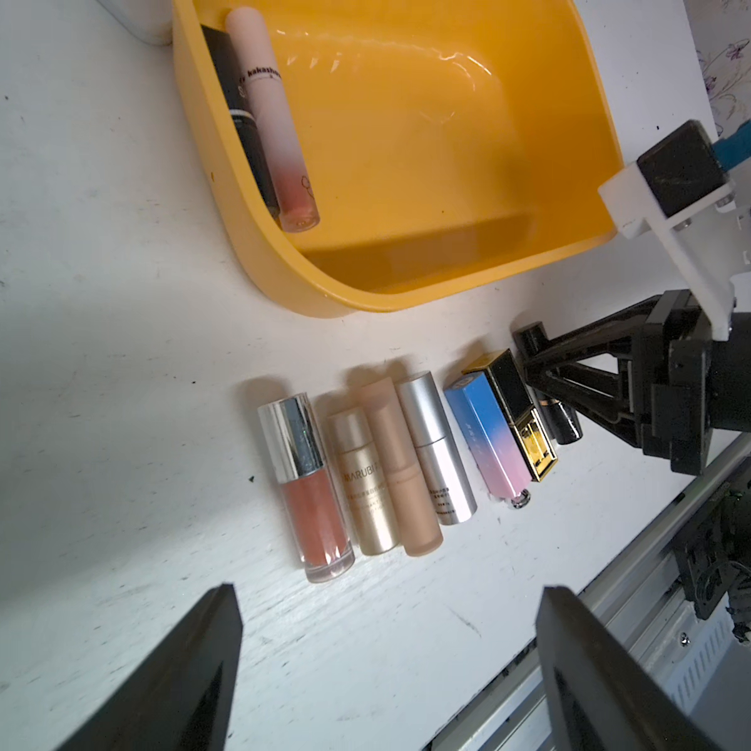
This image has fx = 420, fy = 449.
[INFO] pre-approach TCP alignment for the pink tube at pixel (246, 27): 0.070 meters to the left; 0.131 meters up
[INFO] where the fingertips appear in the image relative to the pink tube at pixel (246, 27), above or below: below
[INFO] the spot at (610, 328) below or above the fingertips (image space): above
